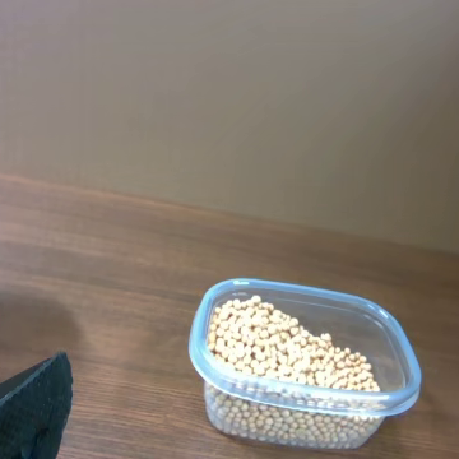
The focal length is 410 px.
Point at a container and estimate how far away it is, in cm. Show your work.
Location: (309, 416)
Edge pixels: (189, 350), (421, 383)
Size in the image = √((421 − 189)² + (383 − 350)²) = 234 px
True size ≈ 15.4 cm
Distance = focal length × true size / size in the image = 410 × 15.4 / 234 = 27.0 cm
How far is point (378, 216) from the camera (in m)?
0.64
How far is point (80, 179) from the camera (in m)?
0.61
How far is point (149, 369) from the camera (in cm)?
33.1
